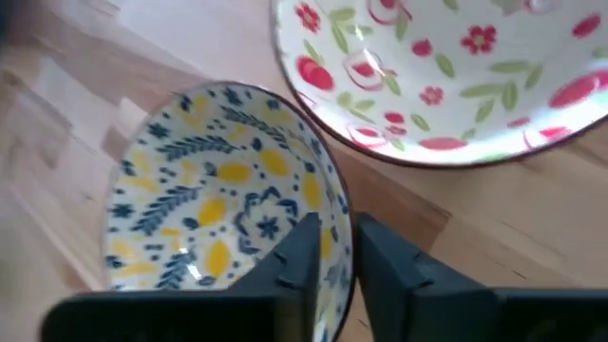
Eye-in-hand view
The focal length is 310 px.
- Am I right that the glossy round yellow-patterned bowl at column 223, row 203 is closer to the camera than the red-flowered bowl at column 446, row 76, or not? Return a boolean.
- False
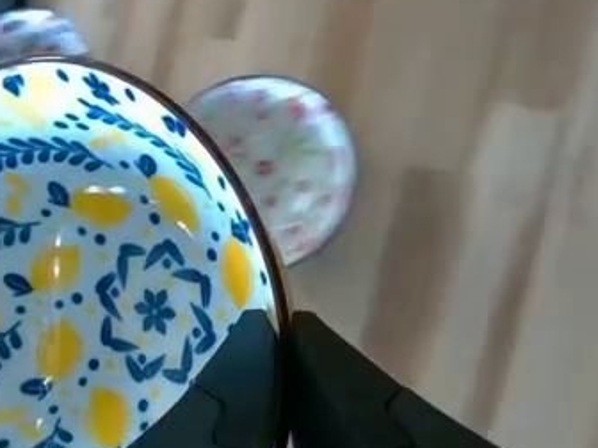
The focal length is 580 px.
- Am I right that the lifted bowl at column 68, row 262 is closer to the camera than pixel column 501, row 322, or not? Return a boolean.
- True
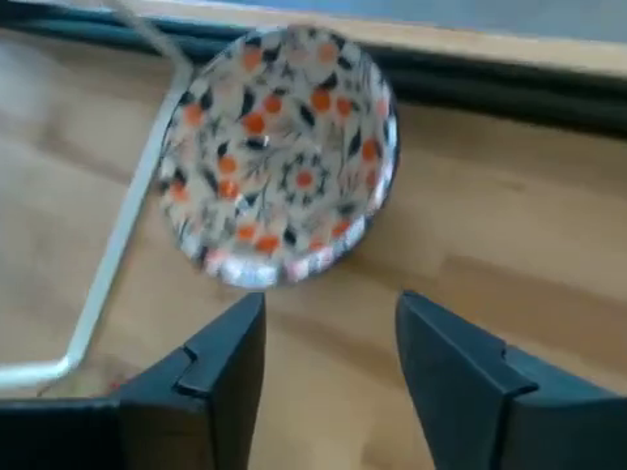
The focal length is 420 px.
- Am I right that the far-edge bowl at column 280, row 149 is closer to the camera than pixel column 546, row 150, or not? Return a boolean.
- False
